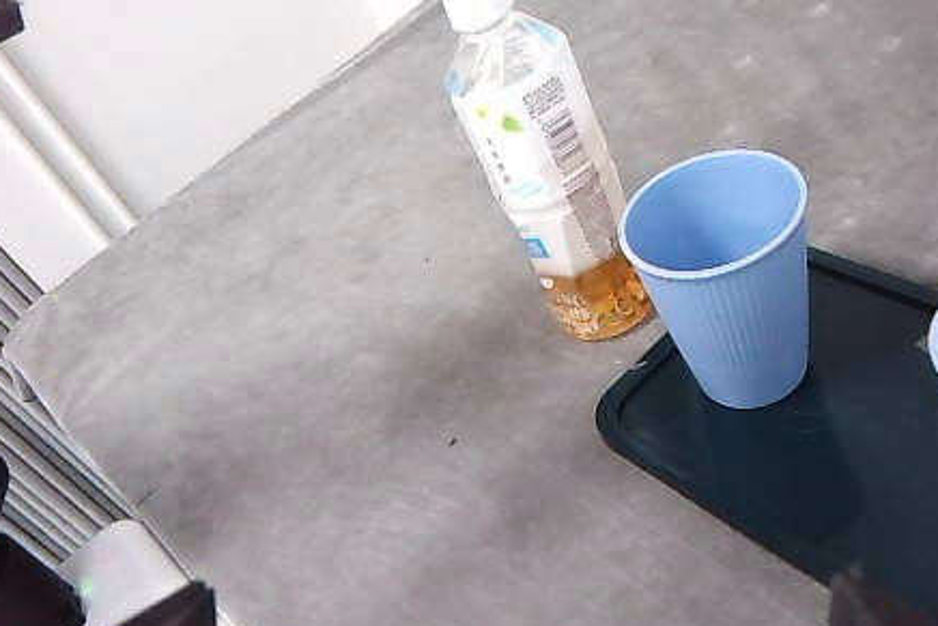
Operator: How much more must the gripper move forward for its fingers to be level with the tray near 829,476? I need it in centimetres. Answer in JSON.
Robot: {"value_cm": 28.9}
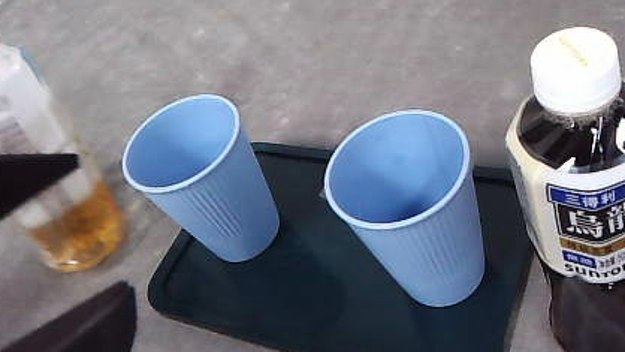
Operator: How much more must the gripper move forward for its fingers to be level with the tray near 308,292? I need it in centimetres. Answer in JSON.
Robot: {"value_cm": 28.4}
